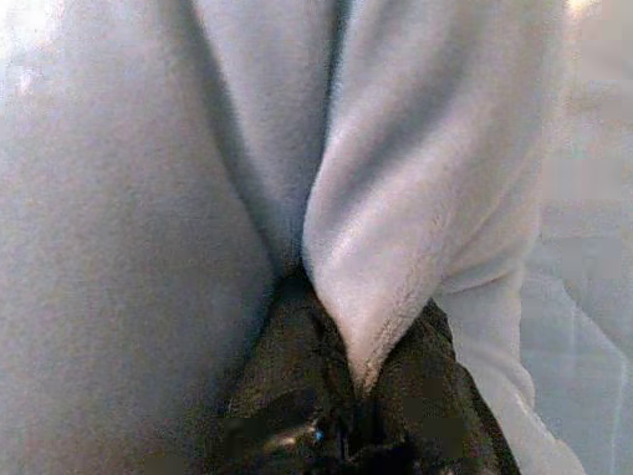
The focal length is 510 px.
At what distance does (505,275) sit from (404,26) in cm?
7.3

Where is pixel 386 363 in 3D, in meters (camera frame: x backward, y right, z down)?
(-0.066, 0.009, 0.017)

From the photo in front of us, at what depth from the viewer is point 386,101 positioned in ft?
0.219

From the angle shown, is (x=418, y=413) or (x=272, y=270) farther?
(x=272, y=270)

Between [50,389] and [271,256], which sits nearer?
[50,389]

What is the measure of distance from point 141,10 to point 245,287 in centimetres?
4.4

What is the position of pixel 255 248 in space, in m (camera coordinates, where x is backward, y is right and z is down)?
(-0.079, -0.010, 0.002)

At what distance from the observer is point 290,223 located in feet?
0.256

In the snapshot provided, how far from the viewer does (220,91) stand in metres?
0.072

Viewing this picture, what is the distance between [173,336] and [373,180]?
0.114 ft

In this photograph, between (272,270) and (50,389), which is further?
(272,270)

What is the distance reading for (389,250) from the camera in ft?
0.222

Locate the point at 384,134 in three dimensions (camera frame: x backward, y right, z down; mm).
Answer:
(-68, 9, -14)

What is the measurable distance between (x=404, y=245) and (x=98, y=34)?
0.055 metres

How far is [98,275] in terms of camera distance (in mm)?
63

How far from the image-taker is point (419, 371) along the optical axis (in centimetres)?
6.4

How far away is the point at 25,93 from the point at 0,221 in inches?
0.86

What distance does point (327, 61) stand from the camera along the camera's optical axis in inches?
2.69

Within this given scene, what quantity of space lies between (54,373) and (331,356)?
0.034 metres

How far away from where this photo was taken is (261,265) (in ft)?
0.261

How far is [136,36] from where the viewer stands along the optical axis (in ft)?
0.239
